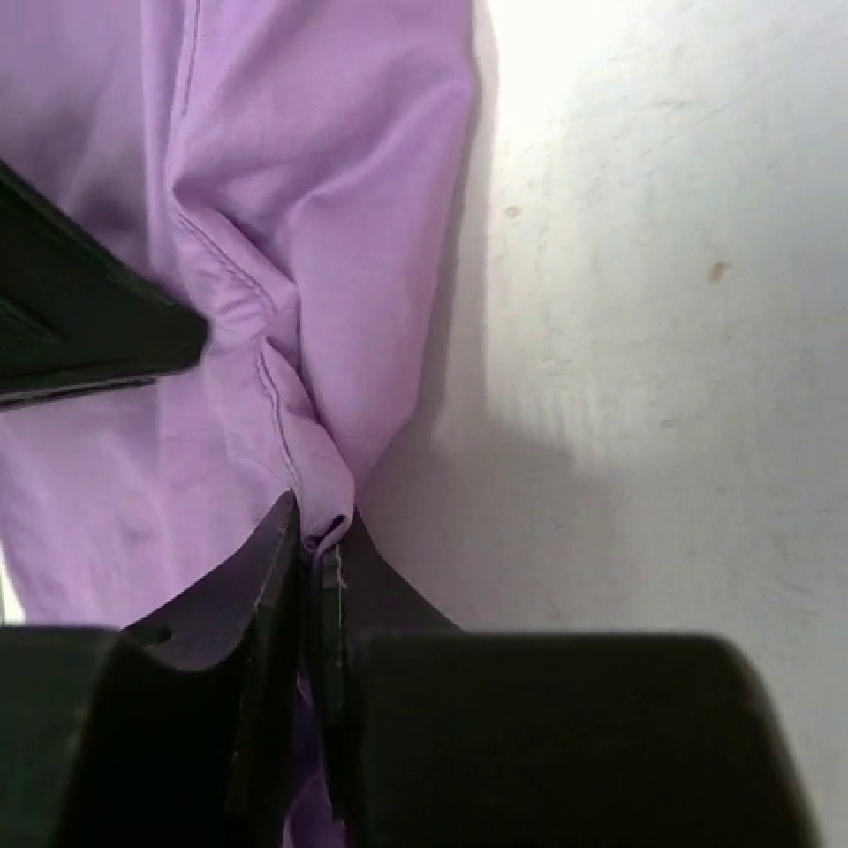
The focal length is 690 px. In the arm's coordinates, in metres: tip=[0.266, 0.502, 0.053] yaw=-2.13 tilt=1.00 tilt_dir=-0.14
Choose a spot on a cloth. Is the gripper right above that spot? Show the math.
Cloth: at (262, 151)
Going straight down, the gripper lands at: (375, 501)
Offset right in the picture: about -0.018 m
Offset up in the picture: about 0.082 m
Picture right, in the arm's axes = (cos(yaw), sin(yaw)) = (cos(-2.13), sin(-2.13)) = (-0.531, -0.848)
Picture up, in the arm's axes = (-sin(yaw), cos(yaw)) = (0.848, -0.531)
Move = offset right * picture right + offset up * picture up = -0.018 * (-0.531, -0.848) + 0.082 * (0.848, -0.531) = (0.079, -0.028) m
Target = tip + move = (0.266, 0.502) + (0.079, -0.028) = (0.345, 0.474) m
Distance to move = sqrt(0.079^2 + (-0.028)^2) = 0.084 m
Lined up (within 0.02 m)? 0.084 >= 0.02, so no
